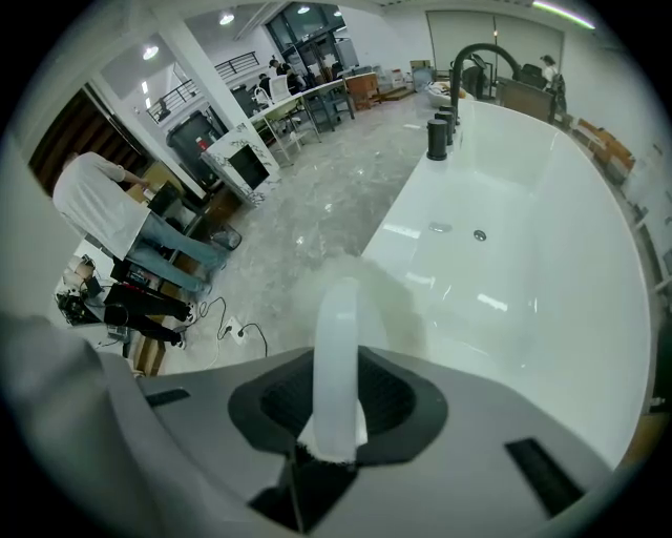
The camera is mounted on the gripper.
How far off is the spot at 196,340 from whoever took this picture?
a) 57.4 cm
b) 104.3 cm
b)

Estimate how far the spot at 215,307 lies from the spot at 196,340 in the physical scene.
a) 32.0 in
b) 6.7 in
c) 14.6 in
c)

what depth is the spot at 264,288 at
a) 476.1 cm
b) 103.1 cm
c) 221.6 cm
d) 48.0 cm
b)

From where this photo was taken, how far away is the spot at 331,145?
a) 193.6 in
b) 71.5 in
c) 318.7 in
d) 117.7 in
b)

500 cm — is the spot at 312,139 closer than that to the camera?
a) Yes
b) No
a)

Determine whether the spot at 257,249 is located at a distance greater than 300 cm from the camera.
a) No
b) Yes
a)

